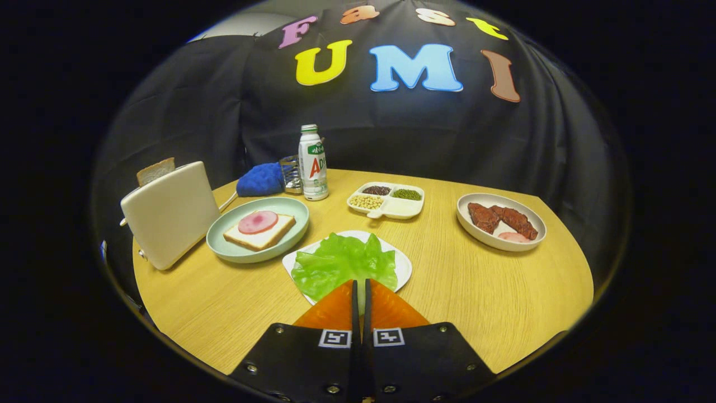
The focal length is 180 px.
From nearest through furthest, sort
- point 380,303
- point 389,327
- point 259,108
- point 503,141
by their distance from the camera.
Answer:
point 389,327 < point 380,303 < point 503,141 < point 259,108

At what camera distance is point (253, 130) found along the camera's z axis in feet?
2.67

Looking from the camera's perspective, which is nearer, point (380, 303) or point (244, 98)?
point (380, 303)

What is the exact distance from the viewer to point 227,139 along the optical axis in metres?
0.71

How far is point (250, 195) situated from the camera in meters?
0.53

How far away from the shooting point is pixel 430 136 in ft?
1.95

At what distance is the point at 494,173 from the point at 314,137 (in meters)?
0.60

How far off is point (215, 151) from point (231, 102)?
1.111 ft

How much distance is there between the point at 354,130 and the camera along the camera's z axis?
0.72 m

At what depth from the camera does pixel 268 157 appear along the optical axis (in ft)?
3.06

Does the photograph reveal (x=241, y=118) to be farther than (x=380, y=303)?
Yes

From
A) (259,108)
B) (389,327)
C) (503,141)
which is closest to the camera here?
(389,327)

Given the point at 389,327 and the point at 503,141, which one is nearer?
the point at 389,327

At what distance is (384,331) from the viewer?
0.220 feet

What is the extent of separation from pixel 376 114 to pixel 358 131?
0.375 feet

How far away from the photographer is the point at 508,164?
474 mm

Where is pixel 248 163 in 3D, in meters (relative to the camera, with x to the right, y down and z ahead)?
(-0.643, -0.289, 0.855)

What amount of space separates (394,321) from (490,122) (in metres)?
0.70

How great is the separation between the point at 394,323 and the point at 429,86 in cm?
76.8

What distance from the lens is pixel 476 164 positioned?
21.37 inches

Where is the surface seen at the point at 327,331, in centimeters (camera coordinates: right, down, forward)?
(-1.6, 6.5, 6.5)

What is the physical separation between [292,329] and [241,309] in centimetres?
17.8

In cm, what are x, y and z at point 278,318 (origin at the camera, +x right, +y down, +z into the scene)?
(-9.9, 14.7, 16.0)
